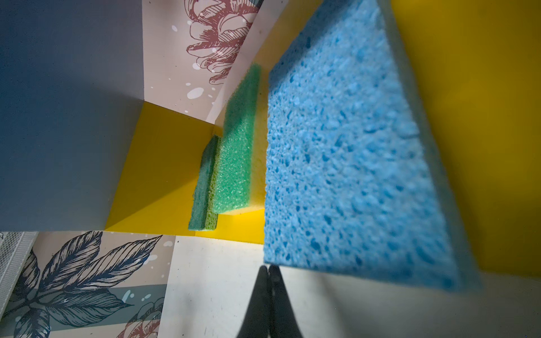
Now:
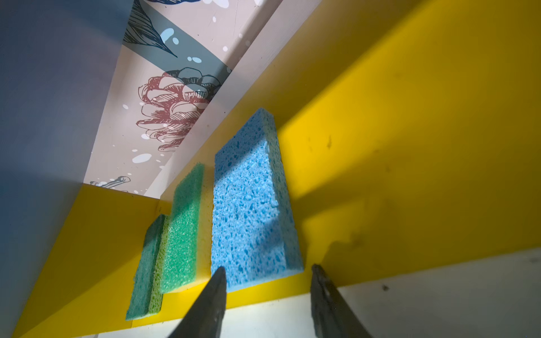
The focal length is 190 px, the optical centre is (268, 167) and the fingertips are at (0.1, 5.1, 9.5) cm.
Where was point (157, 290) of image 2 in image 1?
[211, 209]
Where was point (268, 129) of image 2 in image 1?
out of view
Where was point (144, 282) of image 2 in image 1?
[201, 200]
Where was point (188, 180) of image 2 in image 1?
[241, 89]
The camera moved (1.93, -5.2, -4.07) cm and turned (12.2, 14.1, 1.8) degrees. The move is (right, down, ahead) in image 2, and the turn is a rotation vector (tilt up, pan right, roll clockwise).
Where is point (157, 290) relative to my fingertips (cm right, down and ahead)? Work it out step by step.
In image 1: (211, 209)
Lens distortion: small, but non-square pixels can throw off triangulation
Depth ≈ 23.1 cm
Right of the camera ≈ -13.6 cm
Down from the camera ≈ 14.0 cm
Offset = (right, down, depth) - fingertips = (-13.6, 14.0, 23.1) - (0.1, 5.1, 9.5) = (-13.7, 8.9, 13.6) cm
Between the fingers? no
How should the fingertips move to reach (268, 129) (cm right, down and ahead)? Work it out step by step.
In image 1: out of view, so can't triangulate
Depth ≈ 14.8 cm
Right of the camera ≈ 0.0 cm
Down from the camera ≈ -2.8 cm
Offset = (right, down, depth) - fingertips = (0.0, -2.8, 14.8) - (0.1, 5.1, 9.5) = (-0.1, -7.9, 5.3) cm
Between the fingers? no
